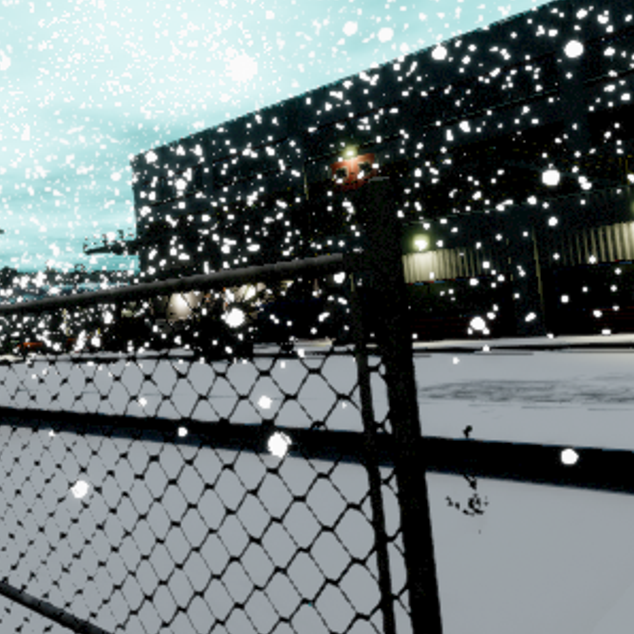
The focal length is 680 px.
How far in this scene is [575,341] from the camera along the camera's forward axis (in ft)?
76.3

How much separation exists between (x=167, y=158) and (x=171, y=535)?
1803 inches

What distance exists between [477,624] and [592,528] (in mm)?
2397

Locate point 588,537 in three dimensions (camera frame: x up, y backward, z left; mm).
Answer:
(-1981, -6880, -2401)

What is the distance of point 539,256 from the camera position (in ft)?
86.5

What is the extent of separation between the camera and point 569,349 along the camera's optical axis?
889 inches

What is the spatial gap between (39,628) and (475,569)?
11.7ft

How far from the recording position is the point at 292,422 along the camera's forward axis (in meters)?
11.4

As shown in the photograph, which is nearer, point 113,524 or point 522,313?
point 113,524

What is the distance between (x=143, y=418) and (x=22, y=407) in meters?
4.89

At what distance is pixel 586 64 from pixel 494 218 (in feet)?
35.7

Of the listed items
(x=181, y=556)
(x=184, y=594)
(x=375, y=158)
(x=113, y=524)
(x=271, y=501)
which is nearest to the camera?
(x=184, y=594)

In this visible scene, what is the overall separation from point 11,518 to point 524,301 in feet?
71.3

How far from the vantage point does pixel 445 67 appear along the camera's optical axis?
36359 mm

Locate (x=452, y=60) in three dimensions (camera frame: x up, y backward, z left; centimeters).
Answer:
(1345, -3610, -676)

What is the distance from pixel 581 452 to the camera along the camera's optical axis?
332 inches

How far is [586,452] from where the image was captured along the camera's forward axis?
842cm

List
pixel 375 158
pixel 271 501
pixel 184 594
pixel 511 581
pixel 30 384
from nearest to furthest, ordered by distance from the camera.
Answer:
pixel 184 594 < pixel 511 581 < pixel 271 501 < pixel 30 384 < pixel 375 158

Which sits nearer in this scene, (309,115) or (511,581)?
(511,581)

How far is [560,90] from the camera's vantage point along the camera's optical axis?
33.0 metres

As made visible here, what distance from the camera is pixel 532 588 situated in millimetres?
5776

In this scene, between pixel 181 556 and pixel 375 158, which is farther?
pixel 375 158

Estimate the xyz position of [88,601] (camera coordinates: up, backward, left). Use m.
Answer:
(-2.13, -5.08, 1.75)
